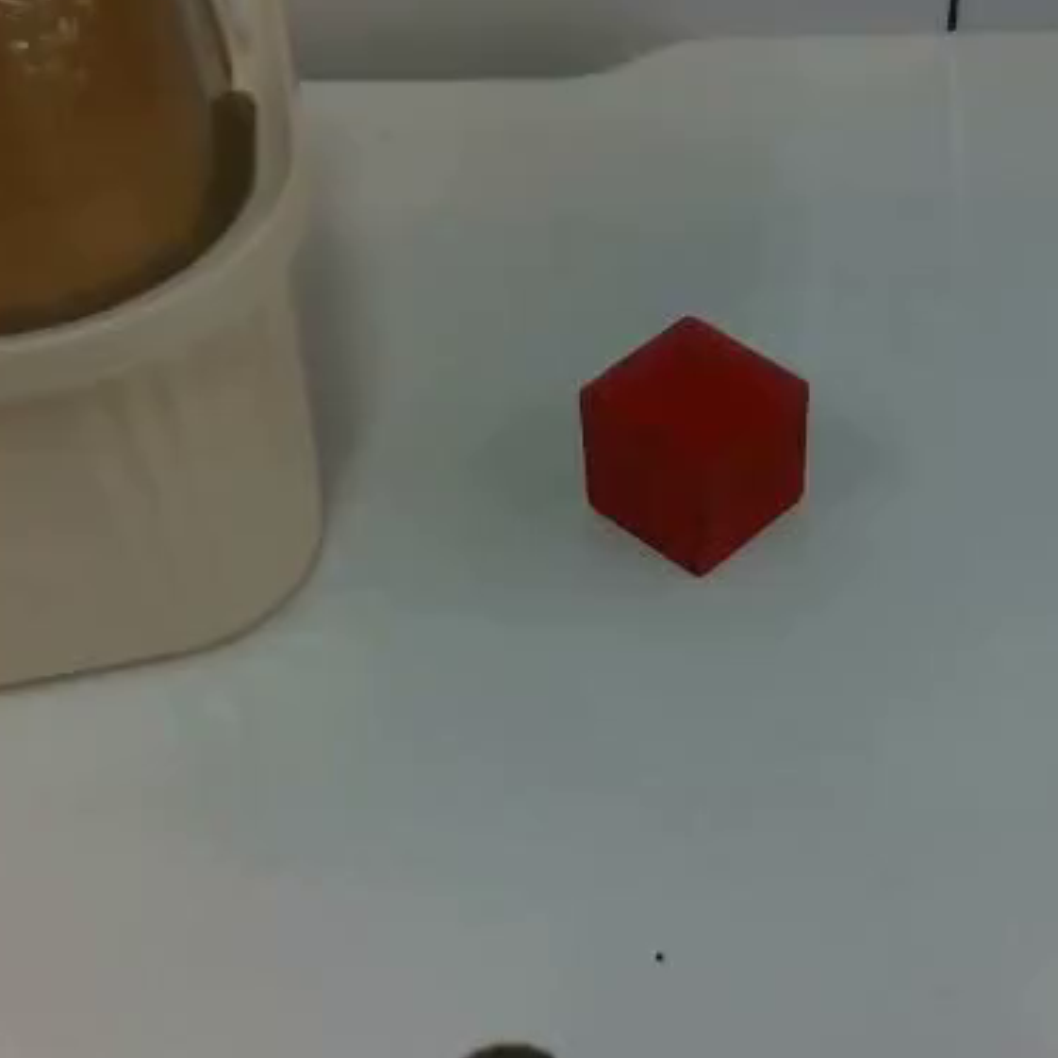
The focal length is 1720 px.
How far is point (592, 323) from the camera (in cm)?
61.3
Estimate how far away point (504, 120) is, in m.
0.700
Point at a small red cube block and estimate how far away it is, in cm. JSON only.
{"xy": [694, 442], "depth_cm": 49.6}
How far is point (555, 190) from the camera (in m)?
0.666
